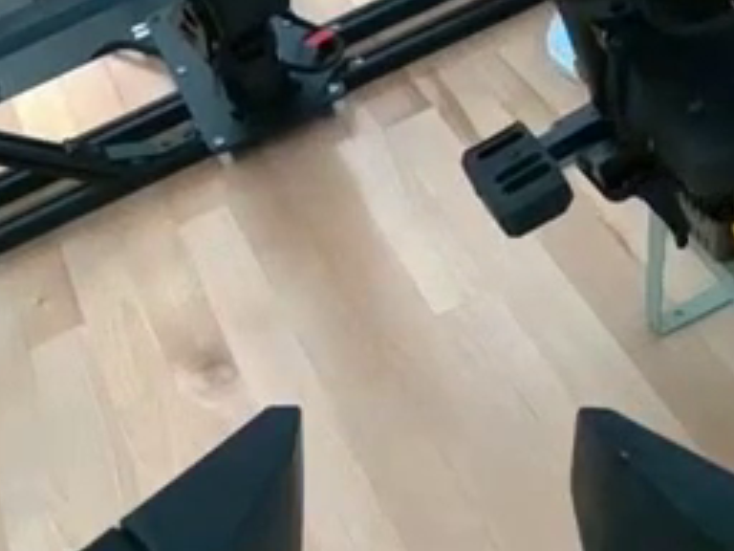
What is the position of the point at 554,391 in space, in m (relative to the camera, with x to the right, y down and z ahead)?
(0.123, 0.076, 0.611)

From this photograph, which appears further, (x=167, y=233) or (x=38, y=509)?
(x=167, y=233)

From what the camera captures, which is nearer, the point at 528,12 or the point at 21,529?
the point at 21,529

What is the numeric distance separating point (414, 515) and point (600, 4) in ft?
1.116

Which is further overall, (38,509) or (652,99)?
(38,509)

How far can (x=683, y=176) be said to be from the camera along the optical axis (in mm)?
375

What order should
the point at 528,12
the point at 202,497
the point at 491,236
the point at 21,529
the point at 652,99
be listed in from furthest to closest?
the point at 528,12 > the point at 491,236 > the point at 21,529 > the point at 652,99 > the point at 202,497

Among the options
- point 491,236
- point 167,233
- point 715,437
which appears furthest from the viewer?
point 167,233

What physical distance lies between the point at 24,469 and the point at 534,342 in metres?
0.367

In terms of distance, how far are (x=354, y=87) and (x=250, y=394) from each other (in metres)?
0.303

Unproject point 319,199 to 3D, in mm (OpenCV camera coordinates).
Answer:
(-38, -60, 748)

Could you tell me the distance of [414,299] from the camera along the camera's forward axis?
26.56 inches

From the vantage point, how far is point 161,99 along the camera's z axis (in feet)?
2.710

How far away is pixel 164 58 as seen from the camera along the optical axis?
84.3cm

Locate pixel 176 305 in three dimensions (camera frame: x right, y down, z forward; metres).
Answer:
(-0.146, 0.023, 0.712)

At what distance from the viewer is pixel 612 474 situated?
96 millimetres

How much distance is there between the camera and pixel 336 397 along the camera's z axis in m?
0.638

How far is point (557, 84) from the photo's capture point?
77.4 cm

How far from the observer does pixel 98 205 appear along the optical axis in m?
0.788

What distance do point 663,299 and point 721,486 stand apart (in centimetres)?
54.9

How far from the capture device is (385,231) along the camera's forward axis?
0.716m

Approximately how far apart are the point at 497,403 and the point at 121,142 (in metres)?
0.404

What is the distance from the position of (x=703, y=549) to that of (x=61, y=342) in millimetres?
688
